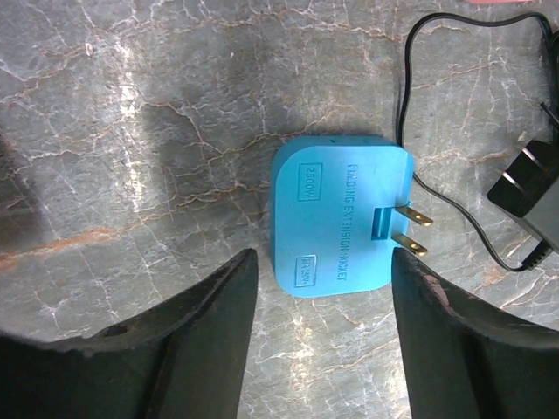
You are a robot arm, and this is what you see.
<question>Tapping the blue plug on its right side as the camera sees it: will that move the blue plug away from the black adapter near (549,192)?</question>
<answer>Yes</answer>
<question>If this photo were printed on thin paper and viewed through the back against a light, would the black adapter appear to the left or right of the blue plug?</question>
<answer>Left</answer>
